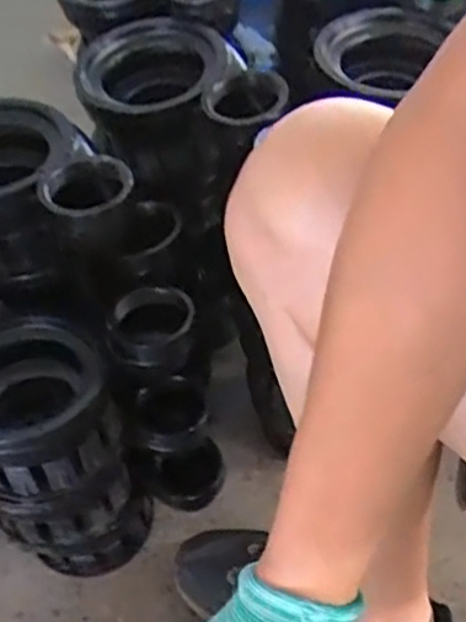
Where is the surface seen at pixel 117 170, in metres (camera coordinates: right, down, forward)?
(-0.094, -0.113, 0.639)

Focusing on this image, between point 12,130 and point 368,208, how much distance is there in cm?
44.3

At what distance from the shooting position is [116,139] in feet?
2.352

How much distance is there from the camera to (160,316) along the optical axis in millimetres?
674

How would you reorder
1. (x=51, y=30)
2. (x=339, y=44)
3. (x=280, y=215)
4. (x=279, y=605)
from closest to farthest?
(x=279, y=605) < (x=280, y=215) < (x=339, y=44) < (x=51, y=30)

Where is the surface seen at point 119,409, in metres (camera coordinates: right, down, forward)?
(-0.098, 0.086, 0.657)

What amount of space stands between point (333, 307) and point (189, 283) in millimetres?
466

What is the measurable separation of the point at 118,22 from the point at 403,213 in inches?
21.19

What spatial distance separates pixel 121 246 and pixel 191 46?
0.805 feet

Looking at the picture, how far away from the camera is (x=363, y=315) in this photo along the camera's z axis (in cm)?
35.0

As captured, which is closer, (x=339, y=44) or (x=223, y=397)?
(x=339, y=44)

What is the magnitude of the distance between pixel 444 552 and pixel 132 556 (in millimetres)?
323

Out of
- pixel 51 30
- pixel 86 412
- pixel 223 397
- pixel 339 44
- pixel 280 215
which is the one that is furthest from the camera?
pixel 51 30

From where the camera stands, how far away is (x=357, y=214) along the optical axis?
14.65 inches

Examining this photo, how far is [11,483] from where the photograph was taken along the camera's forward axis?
631 mm

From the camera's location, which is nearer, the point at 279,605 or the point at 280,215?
the point at 279,605

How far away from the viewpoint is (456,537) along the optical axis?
0.738 m

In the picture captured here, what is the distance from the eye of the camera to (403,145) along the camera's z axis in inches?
14.30

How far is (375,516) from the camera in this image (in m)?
0.352

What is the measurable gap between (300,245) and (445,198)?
0.117 metres

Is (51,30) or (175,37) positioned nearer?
(175,37)

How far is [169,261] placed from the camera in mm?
761

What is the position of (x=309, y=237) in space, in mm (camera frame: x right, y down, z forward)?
(44, -42, 447)
